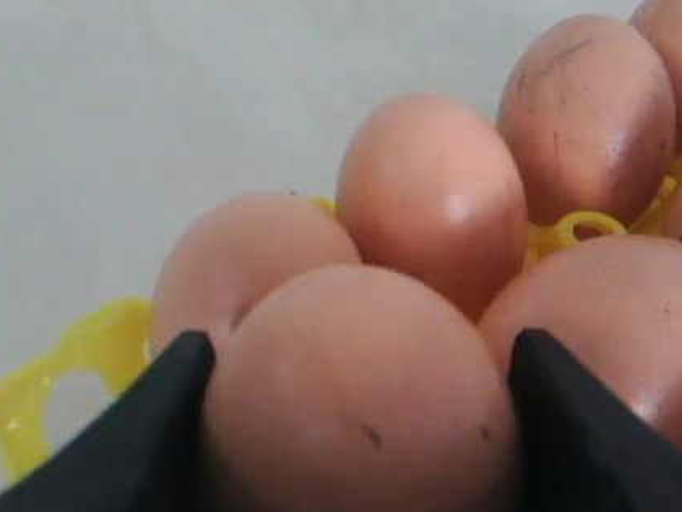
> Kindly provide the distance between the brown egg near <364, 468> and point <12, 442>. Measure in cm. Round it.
11 centimeters.
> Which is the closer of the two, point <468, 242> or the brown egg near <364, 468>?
The brown egg near <364, 468>.
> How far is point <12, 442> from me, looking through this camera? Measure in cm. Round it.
17 centimeters.
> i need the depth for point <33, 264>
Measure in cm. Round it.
24 centimeters.
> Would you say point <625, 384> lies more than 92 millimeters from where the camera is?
Yes.
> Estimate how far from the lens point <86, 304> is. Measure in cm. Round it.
23 centimeters.
